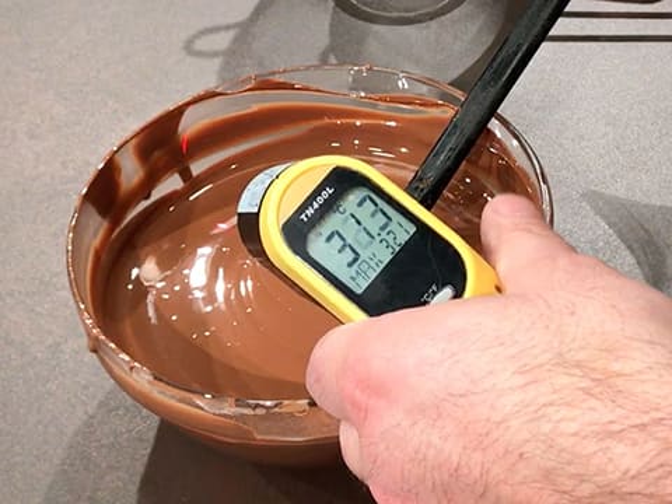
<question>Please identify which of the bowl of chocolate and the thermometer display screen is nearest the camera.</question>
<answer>The thermometer display screen is closer to the camera.</answer>
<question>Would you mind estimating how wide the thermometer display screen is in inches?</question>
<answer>Something like 1.1 inches.</answer>
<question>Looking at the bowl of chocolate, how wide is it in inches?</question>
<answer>Looks like 7.3 inches.</answer>
